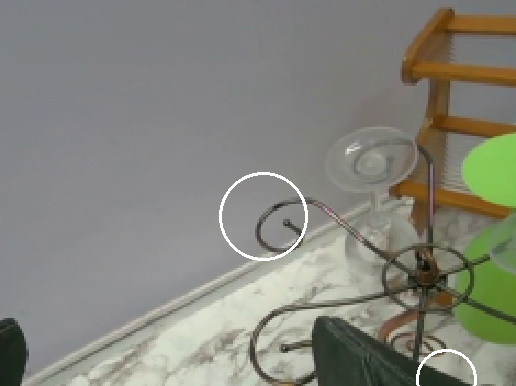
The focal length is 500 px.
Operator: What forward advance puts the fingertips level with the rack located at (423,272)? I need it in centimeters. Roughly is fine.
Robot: ~12 centimeters
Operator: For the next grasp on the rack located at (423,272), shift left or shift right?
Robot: right
